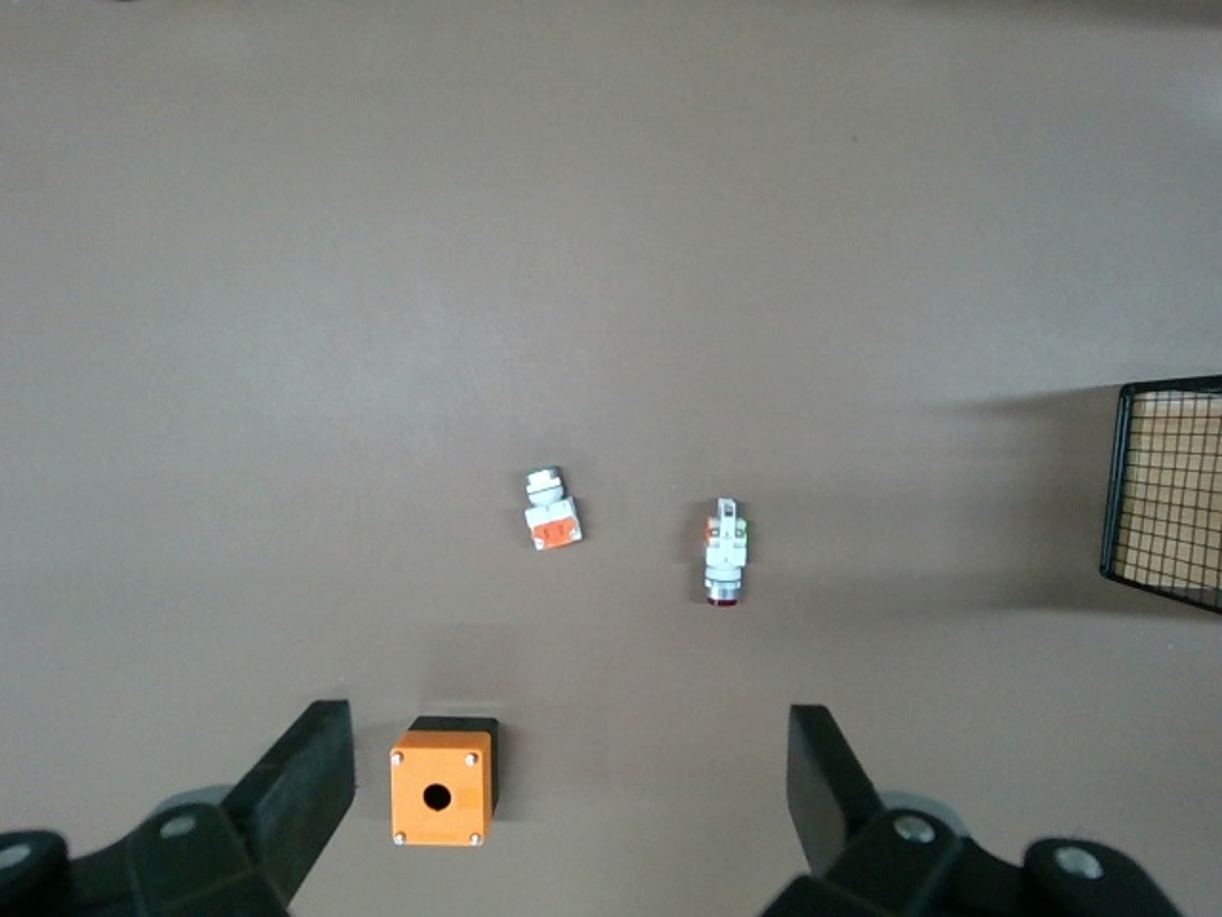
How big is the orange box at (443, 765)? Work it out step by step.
True span ≈ 9.7 cm
Edge pixels: (443, 717), (443, 845)
Span in pixels = 845 - 717 = 128 px
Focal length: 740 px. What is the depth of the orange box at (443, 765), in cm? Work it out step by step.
Depth = focal length × true span / span in pixels = 740 × 9.7 / 128 = 56.1 cm
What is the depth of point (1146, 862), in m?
0.612
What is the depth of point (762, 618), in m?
0.611
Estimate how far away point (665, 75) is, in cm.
58.6
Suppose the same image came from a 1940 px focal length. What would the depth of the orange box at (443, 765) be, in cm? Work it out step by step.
Depth = focal length × true span / span in pixels = 1940 × 9.7 / 128 = 147.0 cm
